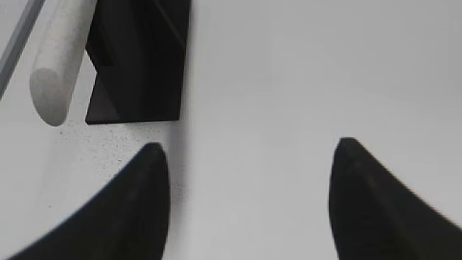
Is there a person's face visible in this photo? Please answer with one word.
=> No
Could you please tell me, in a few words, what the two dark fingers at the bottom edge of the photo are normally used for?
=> Gripping and holding objects
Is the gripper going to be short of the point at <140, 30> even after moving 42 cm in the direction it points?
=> no
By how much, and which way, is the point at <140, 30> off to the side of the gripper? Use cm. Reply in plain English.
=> That's 8.7 cm to the left.
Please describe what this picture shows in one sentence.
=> Two dark, blurry gripper fingers reach in from the bottom over a mostly bare, pale grey surface, with a black angular object and a light rounded bar at the upper left.
